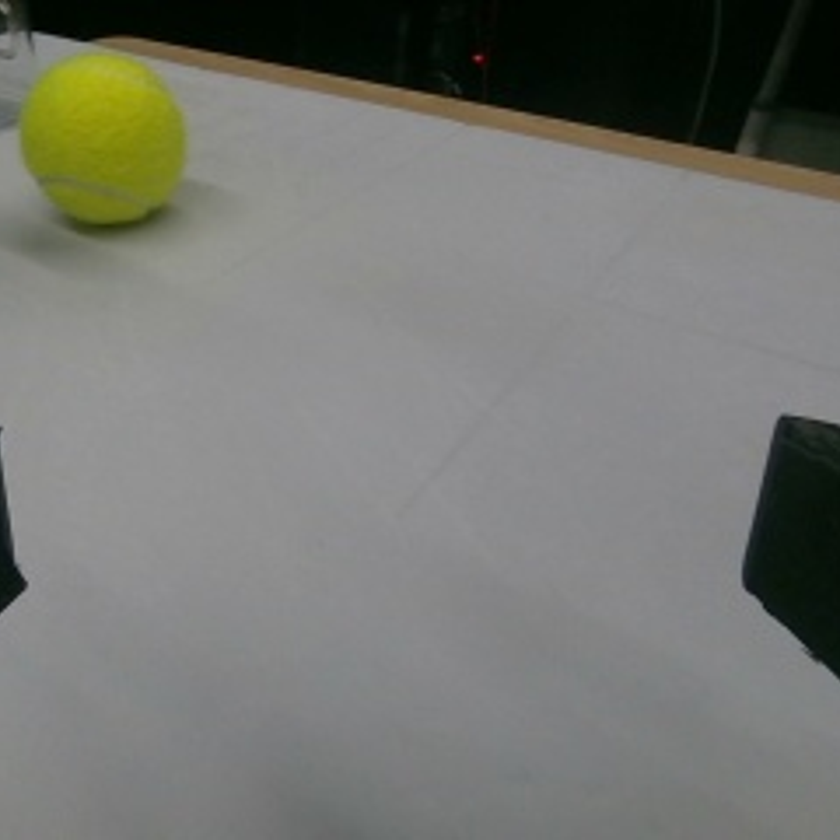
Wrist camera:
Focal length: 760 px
The camera sees the tennis ball @ (99, 113) at a depth of 28.2 cm.
The physical width of the tennis ball @ (99, 113) comes out to 6.2 cm.
